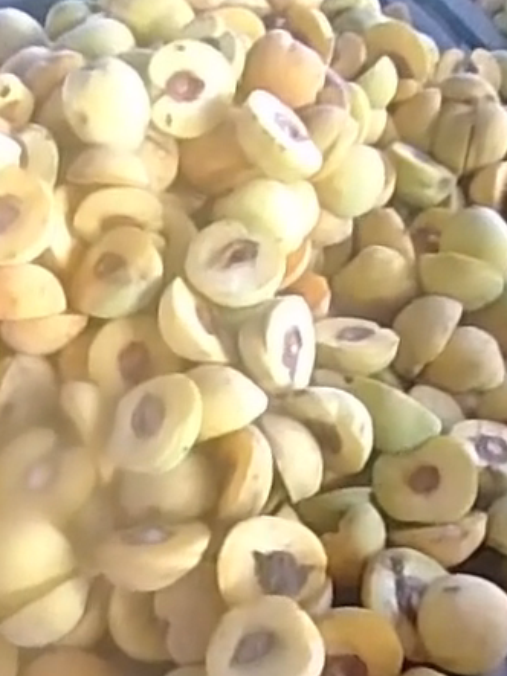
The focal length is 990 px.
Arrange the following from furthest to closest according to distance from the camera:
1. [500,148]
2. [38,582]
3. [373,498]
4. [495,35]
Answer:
[495,35] → [500,148] → [373,498] → [38,582]

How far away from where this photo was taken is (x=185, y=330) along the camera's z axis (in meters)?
0.599

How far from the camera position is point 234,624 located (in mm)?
529

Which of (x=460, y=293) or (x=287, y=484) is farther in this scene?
(x=460, y=293)

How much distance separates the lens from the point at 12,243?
0.595 metres

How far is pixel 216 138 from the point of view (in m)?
0.695

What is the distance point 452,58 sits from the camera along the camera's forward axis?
3.180ft

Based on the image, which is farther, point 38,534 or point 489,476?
point 489,476

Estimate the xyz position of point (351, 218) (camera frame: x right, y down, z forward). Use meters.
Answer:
(0.075, -0.090, 0.767)

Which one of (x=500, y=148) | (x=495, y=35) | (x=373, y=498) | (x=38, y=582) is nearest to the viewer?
(x=38, y=582)

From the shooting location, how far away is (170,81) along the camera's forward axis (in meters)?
0.674

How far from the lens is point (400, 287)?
0.734m

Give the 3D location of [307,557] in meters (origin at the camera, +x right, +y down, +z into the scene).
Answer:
(0.031, 0.125, 0.558)

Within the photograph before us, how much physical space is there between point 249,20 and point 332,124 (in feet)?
0.401

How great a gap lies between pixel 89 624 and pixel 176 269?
237 millimetres

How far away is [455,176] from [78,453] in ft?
1.395

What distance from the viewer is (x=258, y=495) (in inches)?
22.44

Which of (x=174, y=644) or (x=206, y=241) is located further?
(x=206, y=241)

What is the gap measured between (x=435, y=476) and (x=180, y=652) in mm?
194

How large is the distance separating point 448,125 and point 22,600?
529mm

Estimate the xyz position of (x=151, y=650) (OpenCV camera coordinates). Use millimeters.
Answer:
(-58, 181, 557)

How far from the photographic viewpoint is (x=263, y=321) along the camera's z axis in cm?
61.5

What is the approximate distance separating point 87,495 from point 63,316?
11.7 cm
